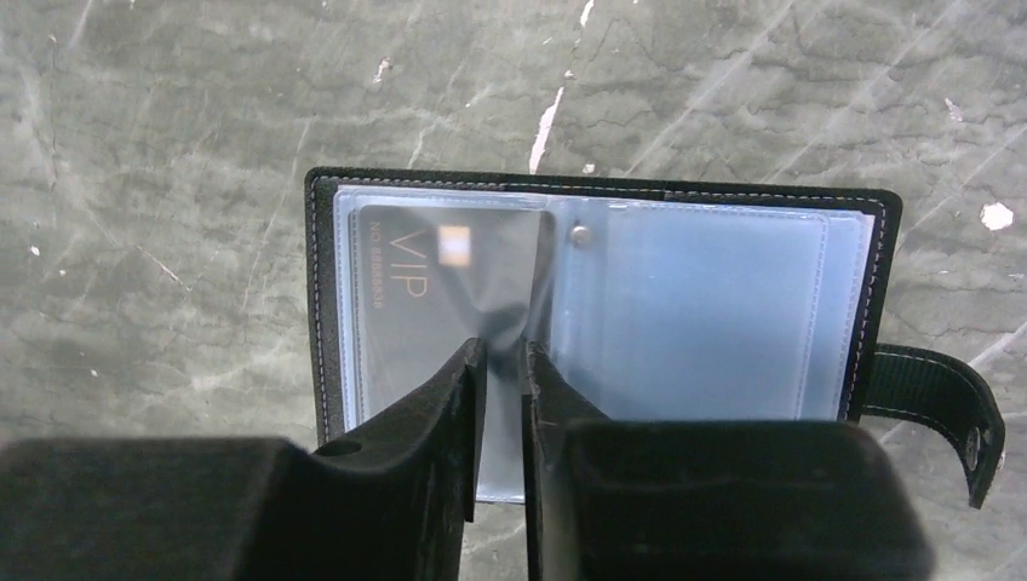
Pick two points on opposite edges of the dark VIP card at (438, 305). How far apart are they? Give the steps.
Real span: about 5.4 cm
Edge pixels: (357, 309), (537, 302)
Span in pixels = sqrt((537 - 357)^2 + (309 - 302)^2) = 180 px
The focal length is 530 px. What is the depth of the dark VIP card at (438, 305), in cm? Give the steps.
Depth = focal length * real span / span in pixels = 530 * 5.4 / 180 = 15.9 cm
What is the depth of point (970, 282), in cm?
13.8
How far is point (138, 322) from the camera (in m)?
0.175
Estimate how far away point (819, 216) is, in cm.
13.5
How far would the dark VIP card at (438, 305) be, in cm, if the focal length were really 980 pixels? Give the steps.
Depth = focal length * real span / span in pixels = 980 * 5.4 / 180 = 29.4 cm
